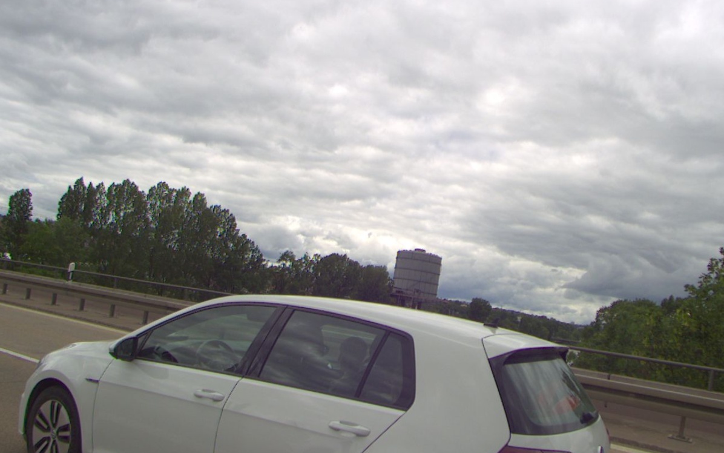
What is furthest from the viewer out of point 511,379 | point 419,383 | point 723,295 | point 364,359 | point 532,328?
point 723,295

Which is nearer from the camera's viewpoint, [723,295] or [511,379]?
[511,379]

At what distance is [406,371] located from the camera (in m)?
3.06

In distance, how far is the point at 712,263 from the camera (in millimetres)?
17357

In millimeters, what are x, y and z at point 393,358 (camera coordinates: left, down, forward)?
(-165, 653, 3002)

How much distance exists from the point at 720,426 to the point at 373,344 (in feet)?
26.6

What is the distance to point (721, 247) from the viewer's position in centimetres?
1104

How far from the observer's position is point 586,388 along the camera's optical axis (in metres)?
2.37

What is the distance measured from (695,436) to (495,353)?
7726 millimetres

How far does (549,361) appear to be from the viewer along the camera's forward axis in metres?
2.51

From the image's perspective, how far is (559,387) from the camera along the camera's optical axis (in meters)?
2.40

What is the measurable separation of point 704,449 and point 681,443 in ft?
1.04

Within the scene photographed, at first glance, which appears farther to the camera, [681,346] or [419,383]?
[681,346]

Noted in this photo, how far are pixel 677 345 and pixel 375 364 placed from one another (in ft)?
31.3

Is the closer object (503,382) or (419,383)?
(503,382)

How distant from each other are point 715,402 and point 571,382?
6.69 metres

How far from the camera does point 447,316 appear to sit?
3034 mm

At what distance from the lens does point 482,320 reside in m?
3.33

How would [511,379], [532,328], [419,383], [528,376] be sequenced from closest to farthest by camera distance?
[528,376] < [511,379] < [532,328] < [419,383]

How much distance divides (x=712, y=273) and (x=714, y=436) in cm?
1025

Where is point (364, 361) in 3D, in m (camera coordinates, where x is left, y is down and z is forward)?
(-0.01, 0.64, 2.87)

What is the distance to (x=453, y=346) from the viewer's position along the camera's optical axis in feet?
9.04

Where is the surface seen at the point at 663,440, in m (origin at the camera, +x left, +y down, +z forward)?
(-4.20, 2.85, 7.83)
